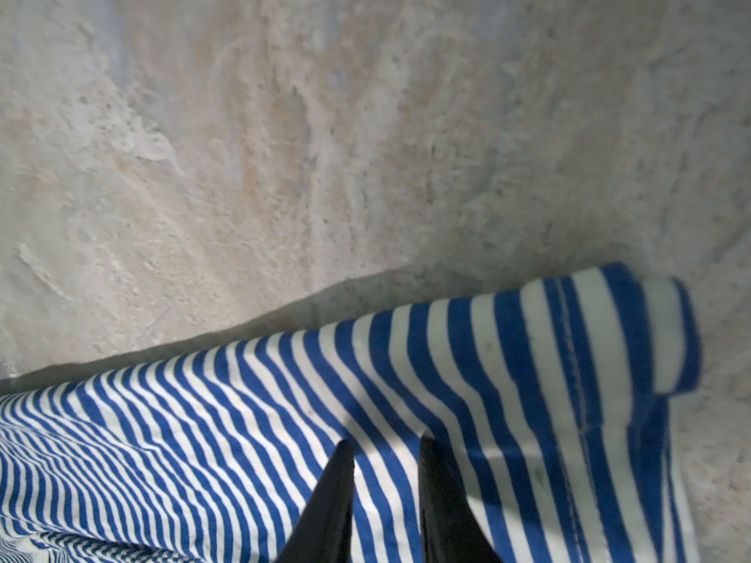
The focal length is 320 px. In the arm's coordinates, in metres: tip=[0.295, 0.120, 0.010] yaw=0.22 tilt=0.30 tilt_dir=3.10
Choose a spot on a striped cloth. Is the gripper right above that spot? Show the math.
Striped cloth: at (167, 460)
Where the gripper would land: (380, 457)
Error right in the image ≈ -0.091 m
Error up in the image ≈ -0.032 m
Image right, in the arm's axes = (cos(yaw), sin(yaw)) = (cos(0.22), sin(0.22)) = (0.976, 0.218)
Image up, in the arm's axes = (-sin(yaw), cos(yaw)) = (-0.218, 0.976)
Move = error right · image right + error up · image up = -0.091 · (0.976, 0.218) + (-0.032) · (-0.218, 0.976) = (-0.082, -0.051) m
Target = tip + move = (0.295, 0.120) + (-0.082, -0.051) = (0.213, 0.069) m
Length of the move = √((-0.082)² + (-0.051)²) = 0.097 m
Lined up (within 0.02 m)? 0.097 ≥ 0.02, so no
